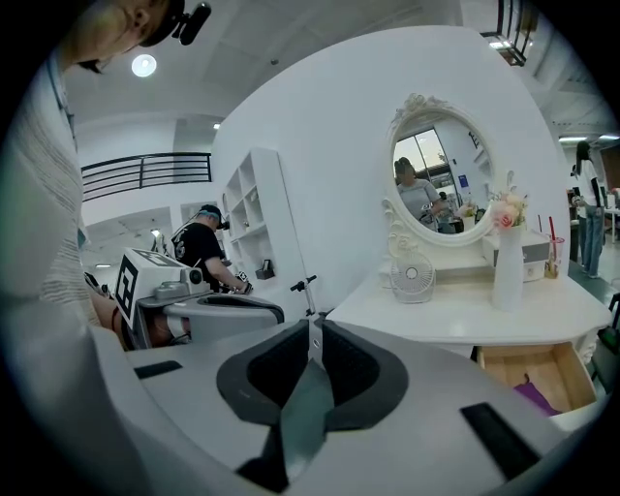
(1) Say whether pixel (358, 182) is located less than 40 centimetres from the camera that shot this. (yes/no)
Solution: No.
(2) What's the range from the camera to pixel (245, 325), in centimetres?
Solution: Around 10.1 centimetres.
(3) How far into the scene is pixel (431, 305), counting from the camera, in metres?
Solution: Around 0.398 metres.
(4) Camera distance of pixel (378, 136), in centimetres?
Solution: Around 60.9 centimetres.
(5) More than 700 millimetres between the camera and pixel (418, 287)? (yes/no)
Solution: No.
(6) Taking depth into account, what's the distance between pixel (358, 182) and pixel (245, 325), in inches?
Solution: Around 32.9 inches.
